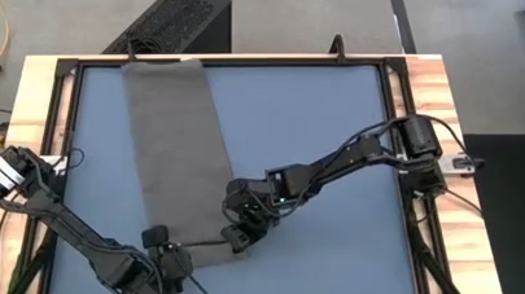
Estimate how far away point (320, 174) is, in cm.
77.5
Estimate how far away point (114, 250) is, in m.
0.723
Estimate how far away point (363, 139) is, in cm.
71.0
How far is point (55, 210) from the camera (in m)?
0.658
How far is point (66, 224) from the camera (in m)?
0.672
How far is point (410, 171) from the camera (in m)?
0.907
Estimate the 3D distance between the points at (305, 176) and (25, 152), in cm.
50.4
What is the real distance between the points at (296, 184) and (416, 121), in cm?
25.0
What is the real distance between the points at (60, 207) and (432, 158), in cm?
61.2
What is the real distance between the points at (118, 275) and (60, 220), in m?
0.149
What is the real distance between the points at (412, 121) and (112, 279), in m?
0.586
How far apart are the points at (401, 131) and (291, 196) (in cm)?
24.0
